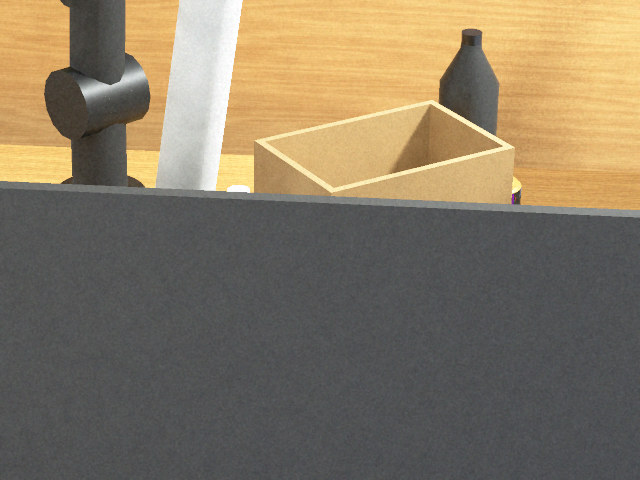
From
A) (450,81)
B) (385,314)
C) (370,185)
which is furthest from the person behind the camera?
(450,81)

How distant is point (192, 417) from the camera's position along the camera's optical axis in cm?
260.7

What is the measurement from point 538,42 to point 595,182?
0.26 metres

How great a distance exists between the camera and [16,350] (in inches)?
101.72

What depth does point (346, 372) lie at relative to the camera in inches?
100.94

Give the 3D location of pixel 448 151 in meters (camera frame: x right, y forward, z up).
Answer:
(0.185, 3.078, 0.127)

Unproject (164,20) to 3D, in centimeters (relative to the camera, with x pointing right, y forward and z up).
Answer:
(-25.4, 349.5, 35.9)

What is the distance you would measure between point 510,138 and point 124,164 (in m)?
0.69

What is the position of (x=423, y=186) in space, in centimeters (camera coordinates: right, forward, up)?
(14.0, 289.0, 7.2)

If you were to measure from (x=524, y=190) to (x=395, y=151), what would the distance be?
34.5 centimetres

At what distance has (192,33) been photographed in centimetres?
256.2

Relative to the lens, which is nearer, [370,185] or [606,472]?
[606,472]

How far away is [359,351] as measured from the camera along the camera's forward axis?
2550mm

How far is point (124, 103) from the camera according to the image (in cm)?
315.0

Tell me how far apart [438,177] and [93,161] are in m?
0.57

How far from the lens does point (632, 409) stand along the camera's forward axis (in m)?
2.56

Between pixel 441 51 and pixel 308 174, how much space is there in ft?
2.28

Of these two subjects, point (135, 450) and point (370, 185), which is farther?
point (370, 185)

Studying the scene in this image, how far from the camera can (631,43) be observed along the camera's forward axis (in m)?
3.45

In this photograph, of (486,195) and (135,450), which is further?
(486,195)

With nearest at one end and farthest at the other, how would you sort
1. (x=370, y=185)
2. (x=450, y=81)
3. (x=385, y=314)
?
(x=385, y=314), (x=370, y=185), (x=450, y=81)

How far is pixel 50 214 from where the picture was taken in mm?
2500

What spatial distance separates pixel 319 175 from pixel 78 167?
39.9 cm
